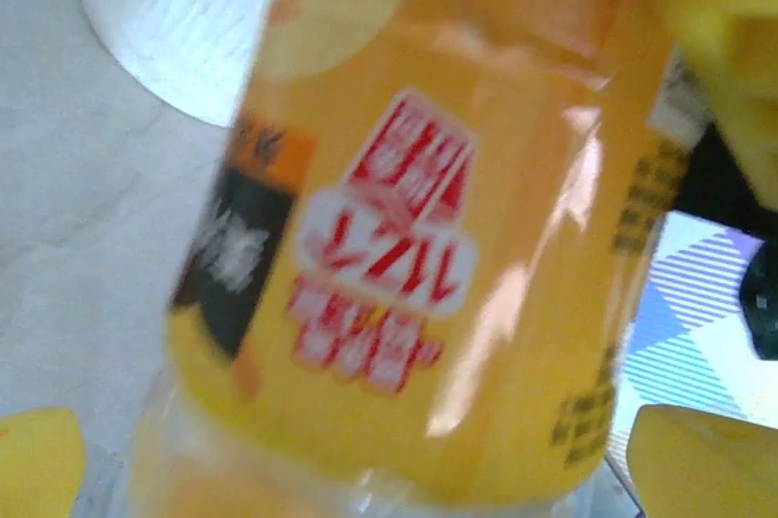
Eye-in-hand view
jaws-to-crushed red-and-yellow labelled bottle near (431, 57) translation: Right: 8 mm / up: 63 mm / back: 7 mm
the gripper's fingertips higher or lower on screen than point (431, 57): Lower
